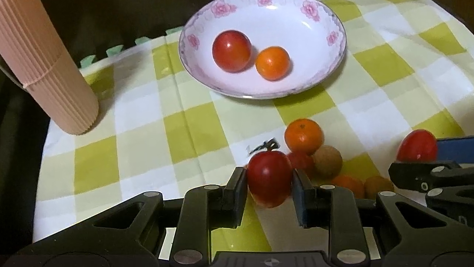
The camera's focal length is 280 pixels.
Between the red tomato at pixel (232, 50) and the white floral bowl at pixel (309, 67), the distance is 8.5 cm.
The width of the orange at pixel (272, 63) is 3.6 cm.
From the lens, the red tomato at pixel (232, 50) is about 27.6 cm away.
